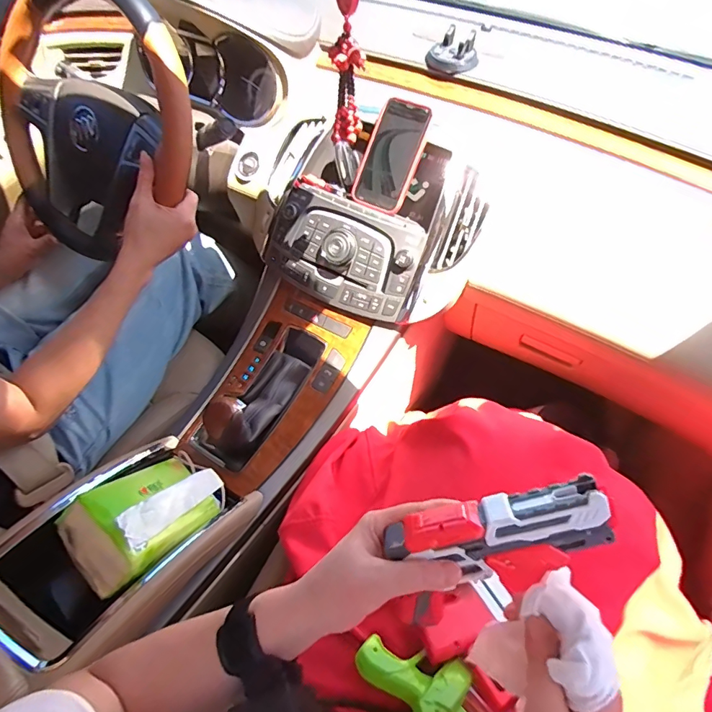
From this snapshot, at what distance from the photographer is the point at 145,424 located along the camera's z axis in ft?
2.42

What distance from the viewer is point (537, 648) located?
30.4 cm

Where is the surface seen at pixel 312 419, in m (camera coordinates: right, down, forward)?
(-0.065, 0.095, 0.674)

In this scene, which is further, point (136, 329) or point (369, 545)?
point (136, 329)

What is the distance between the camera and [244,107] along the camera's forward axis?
829 mm

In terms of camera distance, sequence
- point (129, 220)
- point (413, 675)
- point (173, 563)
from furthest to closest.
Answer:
point (129, 220), point (173, 563), point (413, 675)

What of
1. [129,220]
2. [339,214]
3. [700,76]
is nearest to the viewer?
[129,220]

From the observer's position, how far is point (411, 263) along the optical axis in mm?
647

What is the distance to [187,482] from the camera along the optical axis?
529mm

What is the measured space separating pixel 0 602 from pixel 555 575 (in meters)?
0.49

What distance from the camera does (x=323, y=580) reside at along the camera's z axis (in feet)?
1.08

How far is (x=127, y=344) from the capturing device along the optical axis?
69.0cm

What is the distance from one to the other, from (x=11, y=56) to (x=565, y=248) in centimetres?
84.5

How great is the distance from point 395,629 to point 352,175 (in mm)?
611

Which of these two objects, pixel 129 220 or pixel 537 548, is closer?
pixel 537 548

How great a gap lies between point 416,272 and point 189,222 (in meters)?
0.33

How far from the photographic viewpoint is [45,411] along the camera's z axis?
55.7 cm

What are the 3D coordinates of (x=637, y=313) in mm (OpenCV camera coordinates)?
(372, -56, 595)

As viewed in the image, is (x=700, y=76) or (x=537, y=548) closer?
(x=537, y=548)

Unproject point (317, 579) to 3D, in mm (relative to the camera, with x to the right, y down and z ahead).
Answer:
(-28, 165, 333)

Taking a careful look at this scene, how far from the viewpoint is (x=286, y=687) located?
1.060 feet

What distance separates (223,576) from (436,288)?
0.48 metres

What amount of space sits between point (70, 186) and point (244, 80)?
353mm
